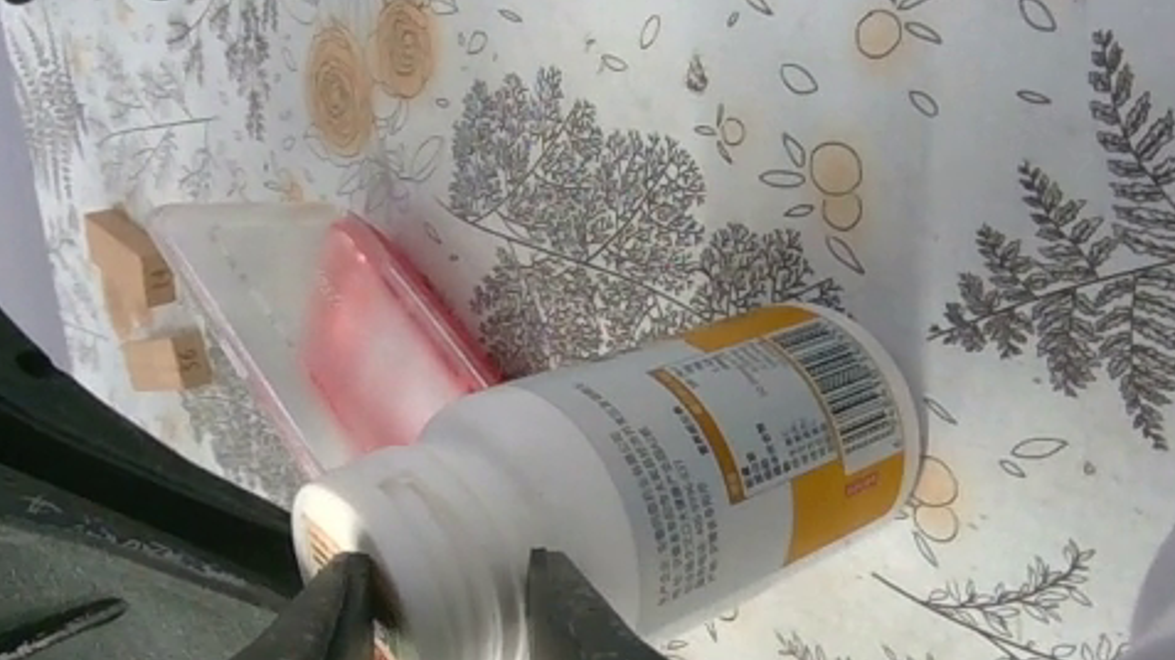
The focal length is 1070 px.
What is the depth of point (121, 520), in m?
0.173
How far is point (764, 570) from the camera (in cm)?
17.6
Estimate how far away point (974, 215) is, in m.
0.175
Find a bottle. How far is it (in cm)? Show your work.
Location: (683, 461)
Edges: (564, 370), (662, 634)
Apparent span = sqrt((662 - 564)^2 + (634 - 370)^2) = 282 px
Actual span: about 4.4 cm
Depth = focal length * actual span / apparent span = 1070 * 4.4 / 282 = 16.7 cm
